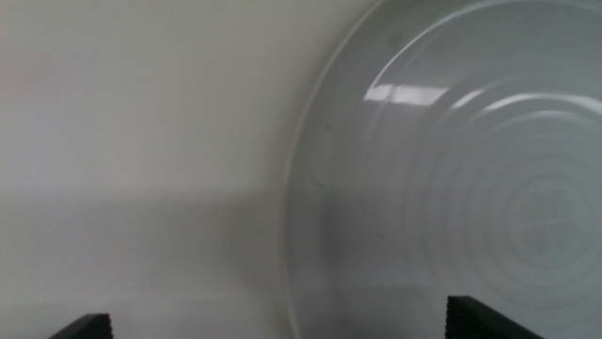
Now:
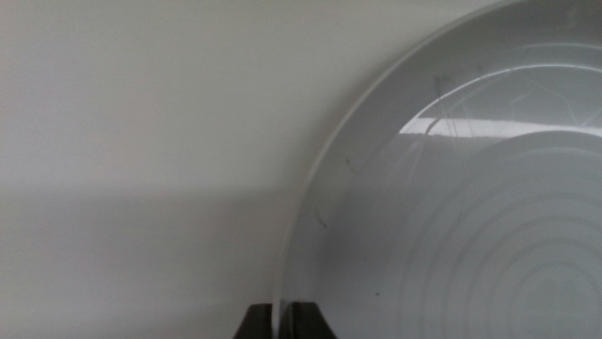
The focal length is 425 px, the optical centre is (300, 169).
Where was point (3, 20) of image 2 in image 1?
out of view
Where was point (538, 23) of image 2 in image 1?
out of view
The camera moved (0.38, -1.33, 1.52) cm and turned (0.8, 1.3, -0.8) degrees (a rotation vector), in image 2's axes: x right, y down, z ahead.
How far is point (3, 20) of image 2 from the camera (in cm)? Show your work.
Match in image 1: out of view, so can't triangulate
Depth ≈ 10.9 cm
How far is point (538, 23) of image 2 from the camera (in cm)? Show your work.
Match in image 1: out of view, so can't triangulate
Depth ≈ 12.4 cm
